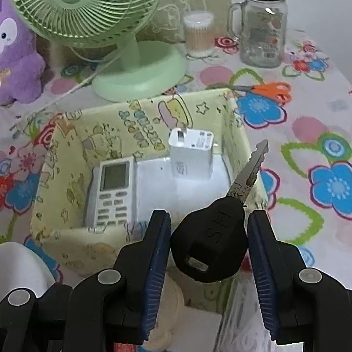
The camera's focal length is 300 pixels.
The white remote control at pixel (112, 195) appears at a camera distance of 31.8 centimetres.
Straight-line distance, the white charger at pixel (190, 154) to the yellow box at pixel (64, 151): 13.8 centimetres.
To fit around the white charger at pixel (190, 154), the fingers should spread 4.7 centimetres.
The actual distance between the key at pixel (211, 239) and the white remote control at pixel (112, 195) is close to 23.1 centimetres.
